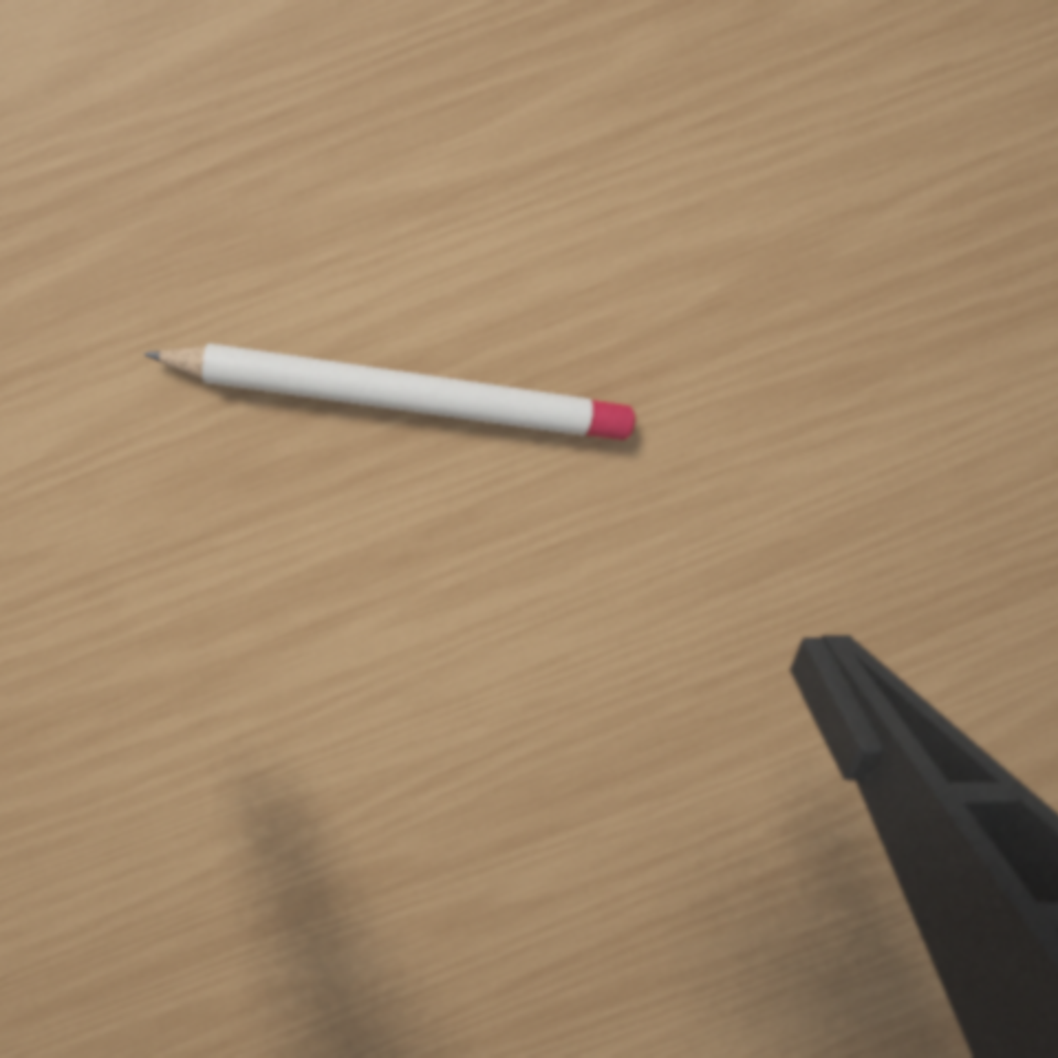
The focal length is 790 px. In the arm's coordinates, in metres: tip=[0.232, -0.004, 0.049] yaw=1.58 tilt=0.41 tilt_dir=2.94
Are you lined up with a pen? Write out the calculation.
Pen: pixel (402, 391)
Spot straight below the gripper: (341, 515)
Offset right in the image ~ 0.011 m
Offset up in the image ~ 0.025 m
Image right, in the arm's axes = (cos(yaw), sin(yaw)) = (cos(1.58), sin(1.58)) = (-0.009, 1.000)
Image up, in the arm's axes = (-sin(yaw), cos(yaw)) = (-1.000, -0.009)
Move = offset right * image right + offset up * image up = 0.011 * (-0.009, 1.000) + 0.025 * (-1.000, -0.009) = (-0.025, 0.011) m
New position = tip + move = (0.232, -0.004) + (-0.025, 0.011) = (0.207, 0.007) m
Length of the move = sqrt((-0.025)**2 + 0.011**2) = 0.027 m
Lined up (within 0.02 m)? 0.027 >= 0.02, so no
